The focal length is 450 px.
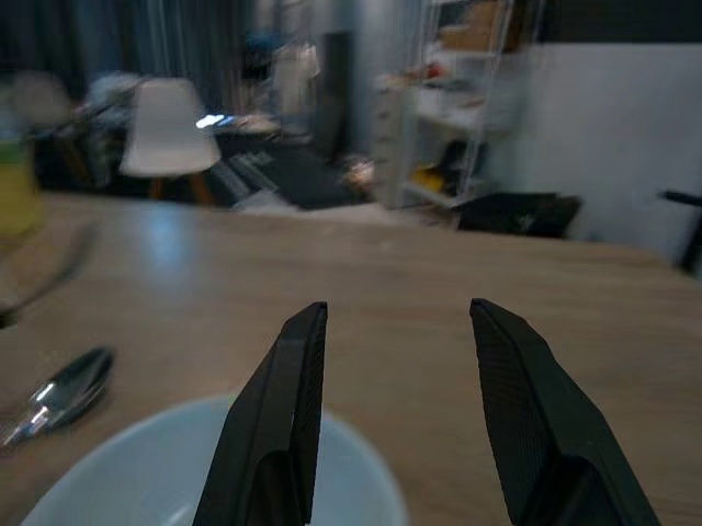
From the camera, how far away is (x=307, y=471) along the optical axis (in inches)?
2.93

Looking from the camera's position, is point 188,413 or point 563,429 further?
point 188,413

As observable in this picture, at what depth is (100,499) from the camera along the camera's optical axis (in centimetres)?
18.2

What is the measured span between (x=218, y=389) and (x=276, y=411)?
22.6cm

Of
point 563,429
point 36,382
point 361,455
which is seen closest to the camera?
point 563,429

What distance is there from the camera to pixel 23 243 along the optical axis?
1.453 ft

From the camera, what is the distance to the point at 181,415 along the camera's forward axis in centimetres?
21.1

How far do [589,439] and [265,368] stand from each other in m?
0.054

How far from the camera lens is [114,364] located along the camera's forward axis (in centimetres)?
28.9

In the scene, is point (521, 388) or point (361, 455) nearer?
point (521, 388)

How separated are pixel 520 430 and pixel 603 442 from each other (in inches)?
0.52

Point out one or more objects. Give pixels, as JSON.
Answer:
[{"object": "bowl", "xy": [165, 466]}]

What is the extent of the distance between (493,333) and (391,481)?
112 millimetres

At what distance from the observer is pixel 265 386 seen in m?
0.076

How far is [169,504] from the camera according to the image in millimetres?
197

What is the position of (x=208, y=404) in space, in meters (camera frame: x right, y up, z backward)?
(-0.074, -0.075, -0.216)

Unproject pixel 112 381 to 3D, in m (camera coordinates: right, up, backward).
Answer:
(-0.156, -0.082, -0.274)

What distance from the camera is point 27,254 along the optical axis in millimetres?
424
